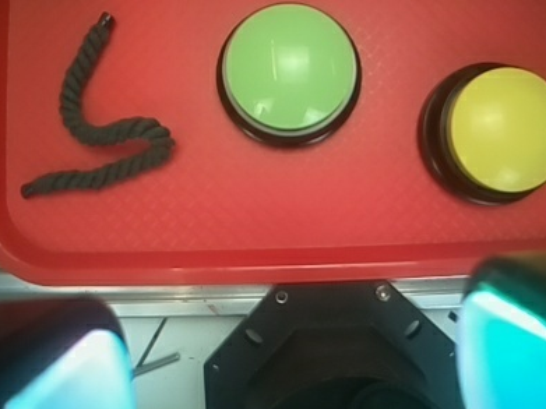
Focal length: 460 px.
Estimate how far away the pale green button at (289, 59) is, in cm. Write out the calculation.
Physical span: about 8.5 cm
Edges: (289, 4), (289, 145)
Span in pixels = 145 - 4 = 141 px
Depth = focal length * physical span / span in pixels = 460 * 8.5 / 141 = 27.7 cm
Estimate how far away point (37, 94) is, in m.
0.297
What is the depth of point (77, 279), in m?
0.278
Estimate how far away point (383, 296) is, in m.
0.279
